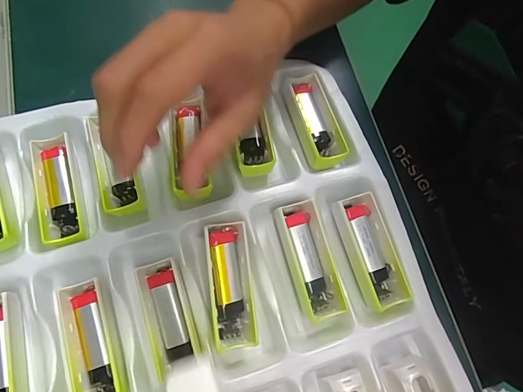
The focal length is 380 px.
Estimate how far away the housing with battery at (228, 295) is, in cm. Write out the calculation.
Endpoints: (224, 223), (237, 348)
Real span ~ 8.4 cm
Apparent span = sqrt((237 - 224)**2 + (348 - 223)**2) = 126 px
Depth = focal length * real span / apparent span = 380 * 8.4 / 126 = 25.3 cm
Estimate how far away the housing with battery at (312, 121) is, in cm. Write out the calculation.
Endpoints: (298, 77), (332, 168)
Real span ~ 7.8 cm
Apparent span = sqrt((332 - 298)**2 + (168 - 77)**2) = 97 px
Depth = focal length * real span / apparent span = 380 * 7.8 / 97 = 30.6 cm
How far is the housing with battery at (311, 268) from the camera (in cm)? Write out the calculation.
Endpoints: (292, 203), (328, 317)
Real span ~ 8.4 cm
Apparent span = sqrt((328 - 292)**2 + (317 - 203)**2) = 120 px
Depth = focal length * real span / apparent span = 380 * 8.4 / 120 = 26.6 cm
